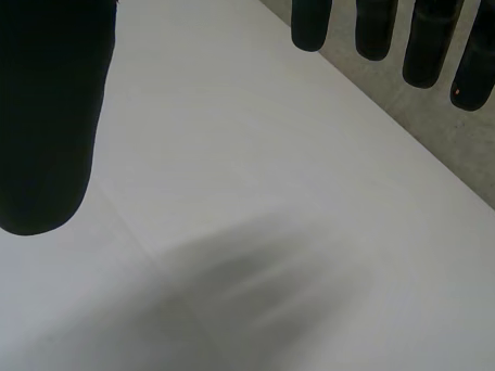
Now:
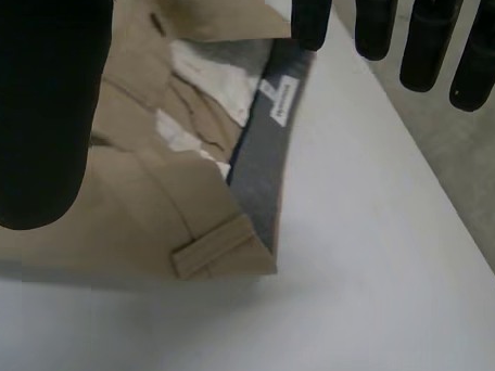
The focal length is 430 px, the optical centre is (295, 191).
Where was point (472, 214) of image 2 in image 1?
[450, 154]
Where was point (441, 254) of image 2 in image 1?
[437, 201]
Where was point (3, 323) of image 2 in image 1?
out of view
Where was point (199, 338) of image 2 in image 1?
[269, 355]
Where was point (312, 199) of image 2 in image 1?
[311, 189]
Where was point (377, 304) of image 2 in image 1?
[403, 266]
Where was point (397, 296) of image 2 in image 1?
[417, 253]
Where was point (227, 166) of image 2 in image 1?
moved
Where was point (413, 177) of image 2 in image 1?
[387, 138]
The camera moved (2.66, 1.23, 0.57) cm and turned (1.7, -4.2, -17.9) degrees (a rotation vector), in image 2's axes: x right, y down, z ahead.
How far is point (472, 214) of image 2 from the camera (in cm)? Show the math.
In image 1: (450, 154)
Lens distortion: small
With the camera's turn undone = (450, 154) rotated by (-1.7, 4.2, 17.9) degrees = (488, 222)
Disparity in x = 488 - 472 = 16 px
Pixels from centre = 488 - 295 = 193 px
Depth = (focal length * move right - pixels from centre * move ahead) / disparity = (430 * 2.66 - 193 * 0.57) / 16 = (1143.8 - 110.01) / 16 = 1033.79 / 16 = 64.6 cm
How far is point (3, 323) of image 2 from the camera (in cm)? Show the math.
In image 1: out of view, so can't triangulate
Depth by eye ~ 17.4 cm
